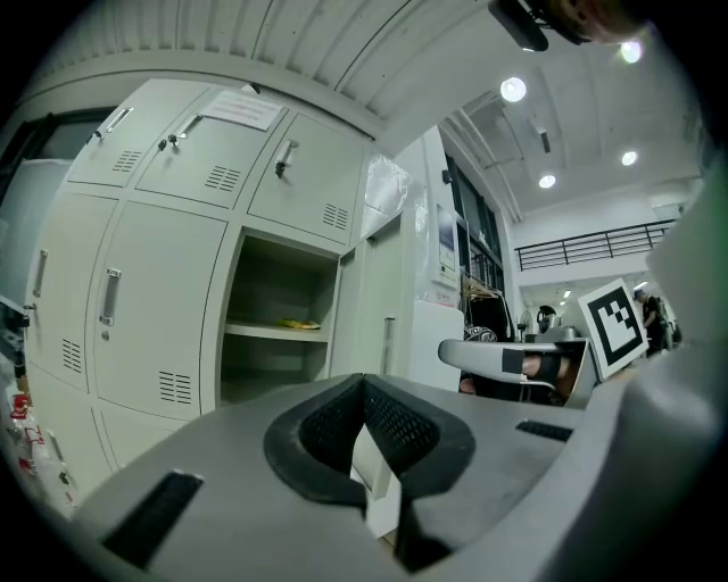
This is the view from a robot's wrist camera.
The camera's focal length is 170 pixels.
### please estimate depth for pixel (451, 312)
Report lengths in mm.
Pixel (451, 312) sits about 599 mm away.

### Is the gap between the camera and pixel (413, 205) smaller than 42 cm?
No.

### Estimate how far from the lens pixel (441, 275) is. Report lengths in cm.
Close to 149.1 cm.

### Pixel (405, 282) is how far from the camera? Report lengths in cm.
20.0 cm or so.

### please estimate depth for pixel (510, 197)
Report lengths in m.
Pixel (510, 197) sits about 4.010 m away.

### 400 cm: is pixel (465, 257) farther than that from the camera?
No.

